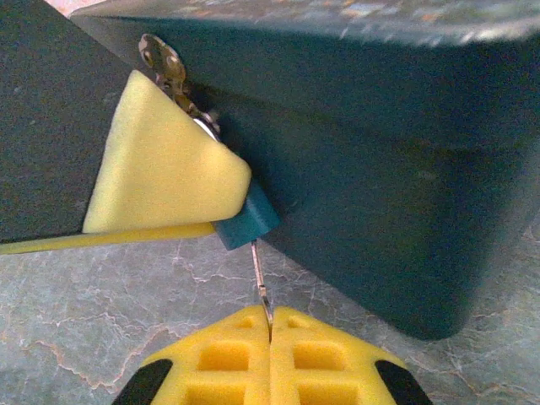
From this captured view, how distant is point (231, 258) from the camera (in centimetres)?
18.9

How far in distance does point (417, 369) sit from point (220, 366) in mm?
86

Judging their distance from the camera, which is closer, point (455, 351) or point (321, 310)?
point (455, 351)

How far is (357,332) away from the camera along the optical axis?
139mm

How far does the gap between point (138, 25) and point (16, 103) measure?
0.047 m

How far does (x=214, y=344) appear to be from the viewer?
0.235ft

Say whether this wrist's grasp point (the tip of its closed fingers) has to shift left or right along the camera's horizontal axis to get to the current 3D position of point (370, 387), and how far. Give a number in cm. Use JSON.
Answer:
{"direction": "right", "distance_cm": 1.6}

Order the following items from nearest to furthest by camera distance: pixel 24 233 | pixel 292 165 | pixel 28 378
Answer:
pixel 24 233, pixel 292 165, pixel 28 378

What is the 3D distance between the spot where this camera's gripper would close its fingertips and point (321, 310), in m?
0.063

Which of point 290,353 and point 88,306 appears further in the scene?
point 88,306

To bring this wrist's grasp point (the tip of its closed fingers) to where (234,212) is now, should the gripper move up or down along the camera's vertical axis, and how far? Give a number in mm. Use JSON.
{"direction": "up", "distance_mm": 32}

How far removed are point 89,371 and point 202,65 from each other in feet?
0.674

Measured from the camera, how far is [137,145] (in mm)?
68

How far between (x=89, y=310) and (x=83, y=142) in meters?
0.204

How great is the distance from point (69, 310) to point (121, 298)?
0.172 feet

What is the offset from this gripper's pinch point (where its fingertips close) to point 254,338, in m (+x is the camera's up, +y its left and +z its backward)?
(0.004, 0.005, 0.021)

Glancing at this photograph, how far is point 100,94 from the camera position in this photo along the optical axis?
0.219 feet

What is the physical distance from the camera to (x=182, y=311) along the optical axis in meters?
0.187

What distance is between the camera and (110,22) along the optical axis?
10.9cm

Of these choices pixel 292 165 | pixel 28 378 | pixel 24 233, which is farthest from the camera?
pixel 28 378

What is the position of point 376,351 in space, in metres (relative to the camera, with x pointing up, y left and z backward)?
(-0.031, -0.021, -0.068)

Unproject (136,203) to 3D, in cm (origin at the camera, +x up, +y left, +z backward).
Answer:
(-0.1, 2.9, -6.9)

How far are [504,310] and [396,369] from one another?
0.276 ft

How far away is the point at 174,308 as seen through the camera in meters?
0.191

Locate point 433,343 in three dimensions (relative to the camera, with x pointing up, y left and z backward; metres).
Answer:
(-0.055, -0.061, -0.124)

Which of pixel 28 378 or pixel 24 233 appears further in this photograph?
pixel 28 378

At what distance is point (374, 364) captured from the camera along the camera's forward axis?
6.3cm
